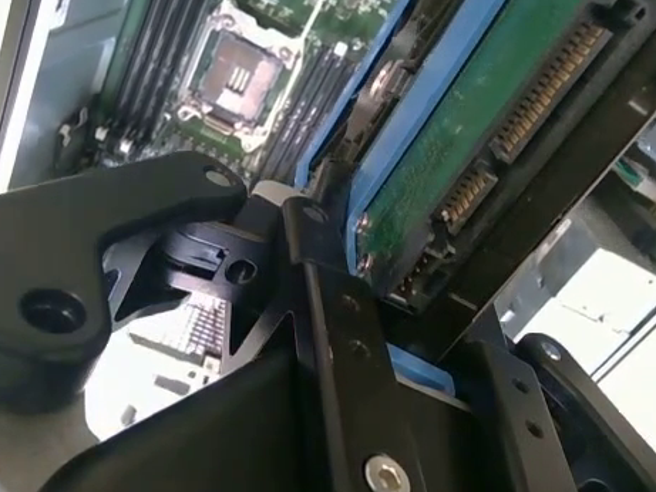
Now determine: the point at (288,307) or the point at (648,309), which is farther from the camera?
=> The point at (648,309)
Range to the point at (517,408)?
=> About 0.090 m
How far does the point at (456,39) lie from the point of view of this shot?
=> About 0.117 m
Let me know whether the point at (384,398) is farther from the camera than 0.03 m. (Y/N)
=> Y
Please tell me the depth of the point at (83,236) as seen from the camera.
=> About 0.080 m
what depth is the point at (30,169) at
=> About 0.392 m
